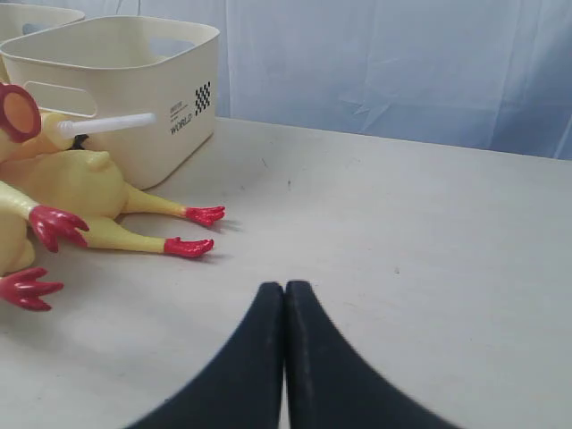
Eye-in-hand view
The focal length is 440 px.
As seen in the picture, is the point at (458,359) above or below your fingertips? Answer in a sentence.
In the picture, the point at (458,359) is below the fingertips.
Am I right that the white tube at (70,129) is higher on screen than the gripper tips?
Yes.
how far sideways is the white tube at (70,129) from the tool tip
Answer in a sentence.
The lateral offset of the white tube from the gripper fingertips is 20.0 cm left.
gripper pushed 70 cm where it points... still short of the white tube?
no
